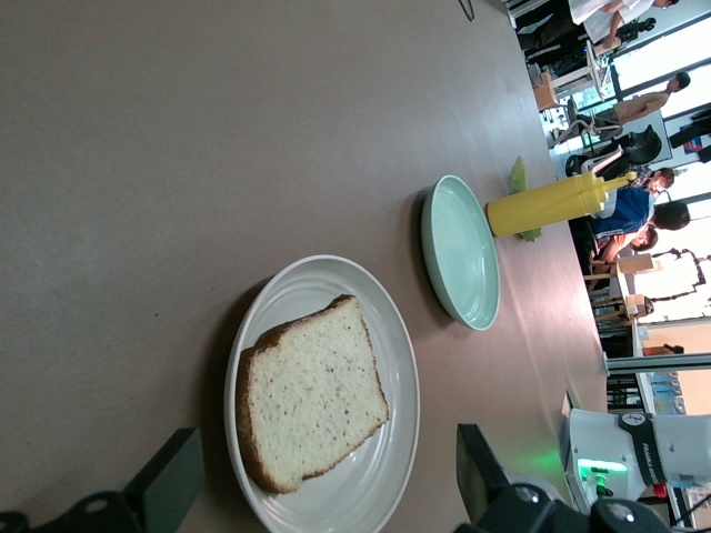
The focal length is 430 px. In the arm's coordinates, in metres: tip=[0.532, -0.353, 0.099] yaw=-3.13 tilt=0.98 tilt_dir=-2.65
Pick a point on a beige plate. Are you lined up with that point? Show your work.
Beige plate: at (383, 473)
Going straight down, the gripper lands at: (175, 428)
Gap right in the picture ≈ 0.180 m
Gap up in the picture ≈ -0.043 m
Picture right, in the arm's axes = (cos(yaw), sin(yaw)) = (cos(-3.13), sin(-3.13)) = (-1.000, -0.012)
Picture up, in the arm's axes = (-sin(yaw), cos(yaw)) = (0.012, -1.000)
Move = gap right * picture right + gap up * picture up = 0.180 * (-1.000, -0.012) + (-0.043) * (0.012, -1.000) = (-0.181, 0.041) m
Target = tip + move = (0.532, -0.353) + (-0.181, 0.041) = (0.351, -0.312) m
Distance to move = sqrt((-0.181)^2 + 0.041^2) = 0.186 m
Lined up (within 0.02 m)? 0.186 >= 0.02, so no
